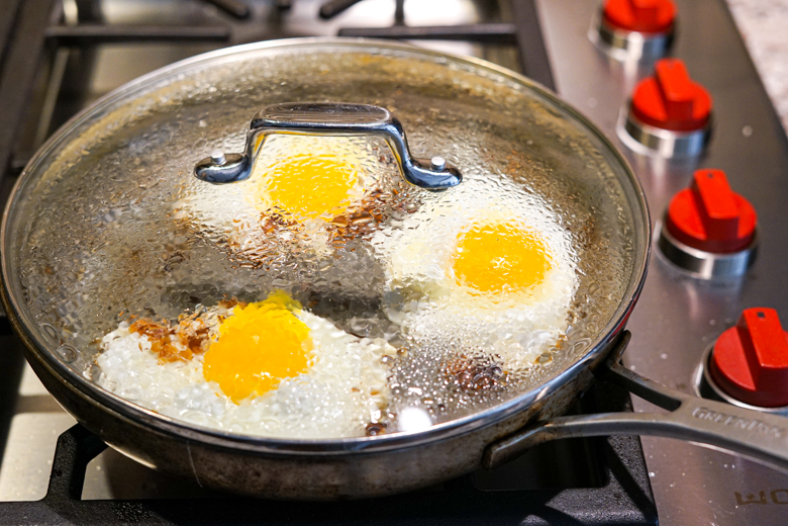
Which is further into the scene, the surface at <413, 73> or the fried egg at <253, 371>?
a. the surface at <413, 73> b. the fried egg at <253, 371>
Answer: a.
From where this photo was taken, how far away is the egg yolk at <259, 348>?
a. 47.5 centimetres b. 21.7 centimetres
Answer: a.
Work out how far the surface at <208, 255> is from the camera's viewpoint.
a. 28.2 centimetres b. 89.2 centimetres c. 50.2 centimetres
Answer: c.
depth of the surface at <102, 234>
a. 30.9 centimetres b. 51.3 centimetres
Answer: b.
